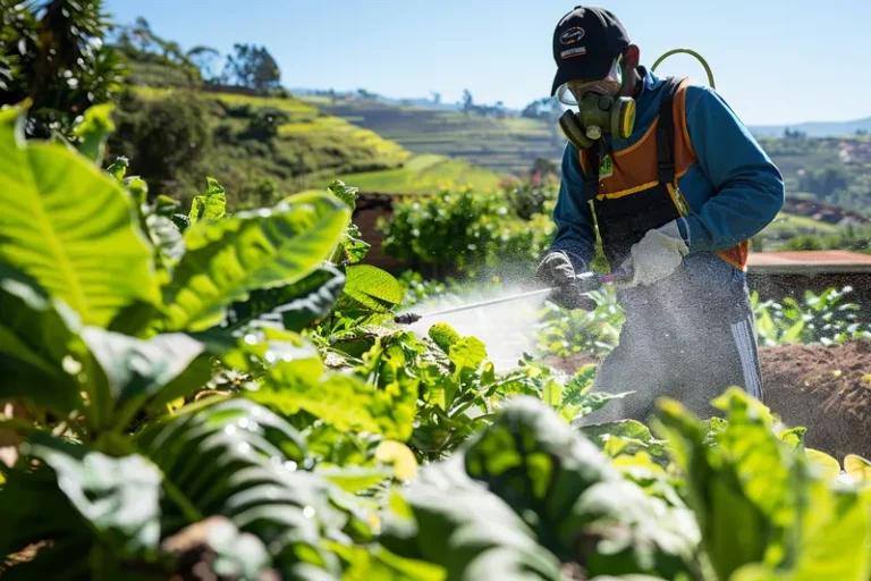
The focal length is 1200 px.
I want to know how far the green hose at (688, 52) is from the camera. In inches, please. In camera coordinates, the green hose at (688, 52) has a depth of 117.7 in.
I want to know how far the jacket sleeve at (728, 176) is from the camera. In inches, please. In camera coordinates, the jacket sleeve at (728, 176) has a depth of 98.5 in.
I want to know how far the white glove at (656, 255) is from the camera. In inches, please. In camera coordinates, the white glove at (656, 255) has a depth of 101.5 in.
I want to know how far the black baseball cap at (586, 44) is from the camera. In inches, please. In camera coordinates, the black baseball cap at (586, 44) has a depth of 103.0 in.
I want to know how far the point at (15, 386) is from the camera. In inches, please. In camera coordinates, the point at (15, 386) has a depth of 49.5 in.
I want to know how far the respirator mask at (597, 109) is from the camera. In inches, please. In camera coordinates, the respirator mask at (597, 109) has a depth of 104.0 in.
